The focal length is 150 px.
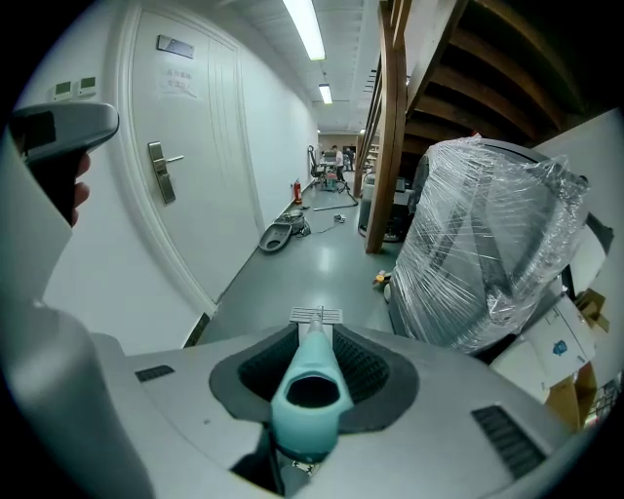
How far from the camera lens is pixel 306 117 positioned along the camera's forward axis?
3459 mm

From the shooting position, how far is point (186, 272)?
86.6cm

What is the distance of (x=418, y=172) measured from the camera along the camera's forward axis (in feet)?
2.564

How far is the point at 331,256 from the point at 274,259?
69.5 centimetres

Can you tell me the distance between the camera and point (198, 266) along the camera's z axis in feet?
3.269

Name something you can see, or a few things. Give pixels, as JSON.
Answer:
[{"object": "mop handle", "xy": [309, 390]}]

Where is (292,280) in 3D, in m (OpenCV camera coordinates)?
(-0.209, 0.324, 1.470)

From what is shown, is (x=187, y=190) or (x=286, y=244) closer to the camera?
(x=187, y=190)

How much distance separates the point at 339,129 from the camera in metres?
3.860

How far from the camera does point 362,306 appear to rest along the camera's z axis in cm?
117.6

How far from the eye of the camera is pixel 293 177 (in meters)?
3.191

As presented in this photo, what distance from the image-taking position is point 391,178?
3.962 ft

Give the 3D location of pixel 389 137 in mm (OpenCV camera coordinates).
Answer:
(650, -948, 1008)

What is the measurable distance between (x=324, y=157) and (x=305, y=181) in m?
1.213

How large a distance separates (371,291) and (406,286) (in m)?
0.477

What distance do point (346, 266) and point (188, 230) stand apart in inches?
59.17

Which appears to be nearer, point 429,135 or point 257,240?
point 429,135

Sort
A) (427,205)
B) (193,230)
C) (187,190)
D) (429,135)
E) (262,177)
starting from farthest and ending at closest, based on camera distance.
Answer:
(262,177) → (429,135) → (193,230) → (187,190) → (427,205)
